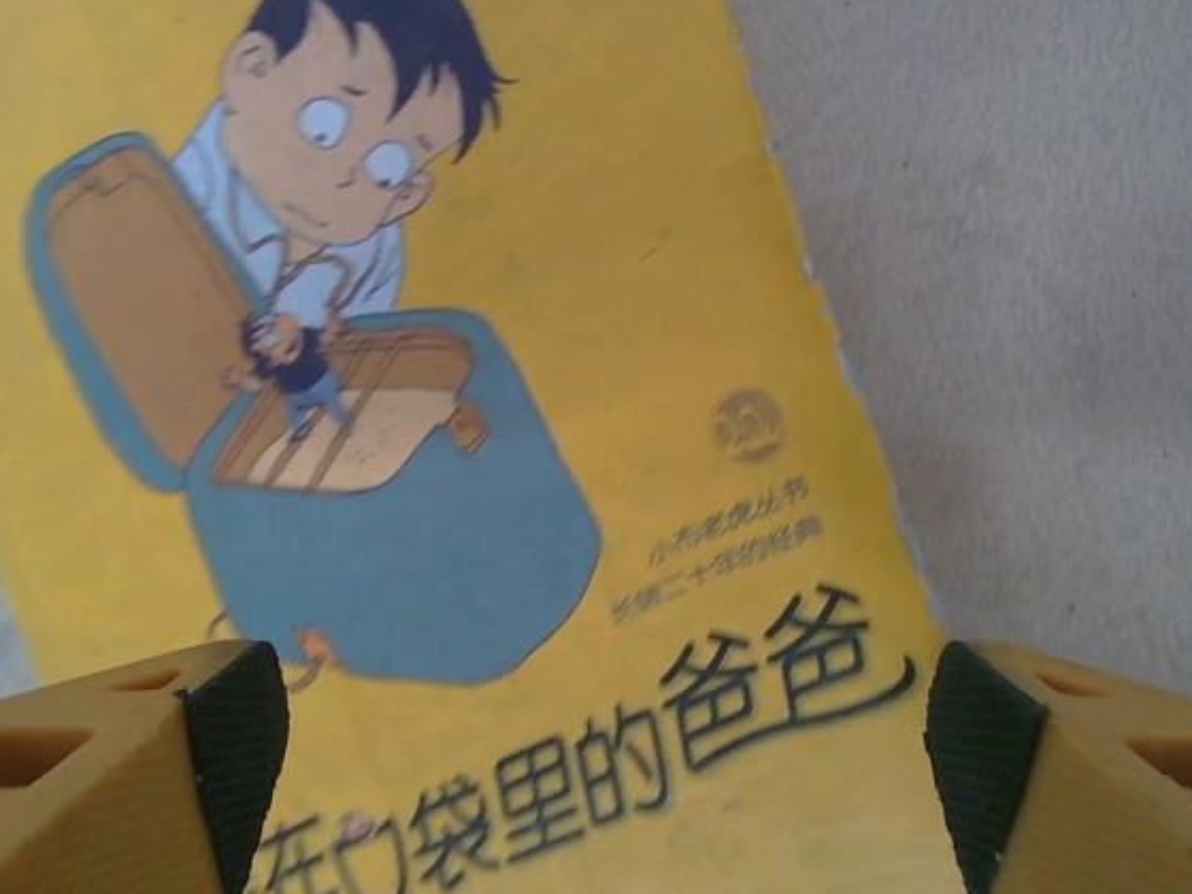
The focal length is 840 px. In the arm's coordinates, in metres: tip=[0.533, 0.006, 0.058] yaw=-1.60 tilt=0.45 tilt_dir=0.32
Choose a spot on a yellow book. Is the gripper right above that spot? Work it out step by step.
Yellow book: at (456, 299)
Where the gripper would land: (629, 624)
Gap right in the image ≈ -0.024 m
Gap up in the image ≈ 0.043 m
Image right, in the arm's axes = (cos(yaw), sin(yaw)) = (cos(-1.60), sin(-1.60)) = (-0.029, -1.000)
Image up, in the arm's axes = (-sin(yaw), cos(yaw)) = (1.000, -0.029)
Move = gap right × image right + gap up × image up = -0.024 × (-0.029, -1.000) + 0.043 × (1.000, -0.029) = (0.044, 0.023) m
New position = tip + move = (0.533, 0.006) + (0.044, 0.023) = (0.577, 0.029) m
Length of the move = √(0.044² + 0.023²) = 0.050 m
Lined up (within 0.02 m)? 0.050 ≥ 0.02, so no
